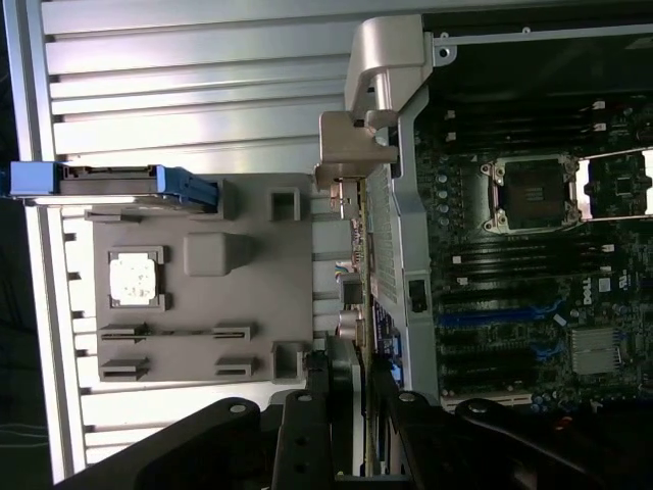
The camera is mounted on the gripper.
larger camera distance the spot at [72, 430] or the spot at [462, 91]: the spot at [72, 430]
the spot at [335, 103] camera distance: 40.3 centimetres
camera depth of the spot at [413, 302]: 24.2 centimetres
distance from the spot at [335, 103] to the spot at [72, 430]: 43.1 centimetres
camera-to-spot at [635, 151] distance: 35.2 centimetres
